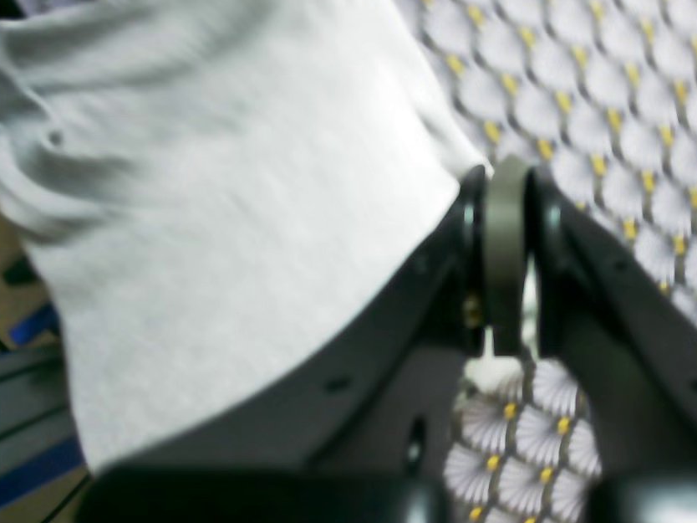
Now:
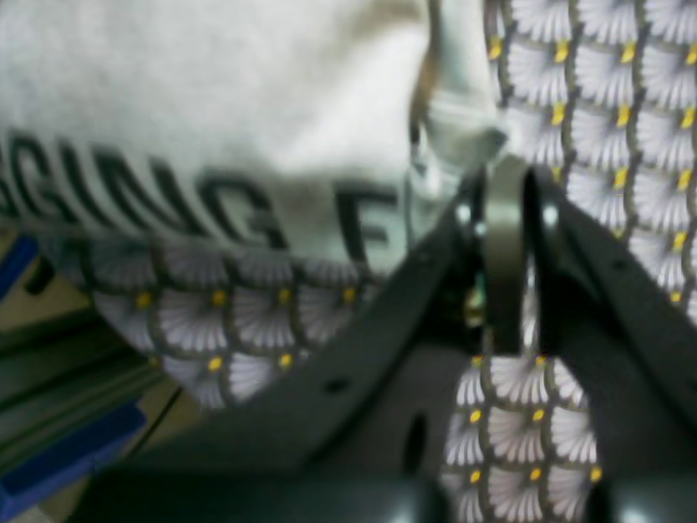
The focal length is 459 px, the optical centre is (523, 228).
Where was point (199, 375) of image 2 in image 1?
hidden
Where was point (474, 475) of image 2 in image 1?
out of view
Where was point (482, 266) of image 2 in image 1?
on the gripper
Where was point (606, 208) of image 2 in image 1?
hidden
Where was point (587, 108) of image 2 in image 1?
hidden
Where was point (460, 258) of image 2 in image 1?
on the gripper
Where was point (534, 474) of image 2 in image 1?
out of view
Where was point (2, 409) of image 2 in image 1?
out of view
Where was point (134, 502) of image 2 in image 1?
on the gripper
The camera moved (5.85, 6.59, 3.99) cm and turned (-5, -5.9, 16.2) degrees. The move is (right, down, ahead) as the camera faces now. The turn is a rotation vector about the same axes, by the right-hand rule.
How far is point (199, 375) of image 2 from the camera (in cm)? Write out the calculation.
Same point in image 1: hidden, so can't triangulate
Depth ≈ 19.6 cm
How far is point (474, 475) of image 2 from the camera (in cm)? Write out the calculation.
Same point in image 1: out of view, so can't triangulate
Depth ≈ 20.5 cm
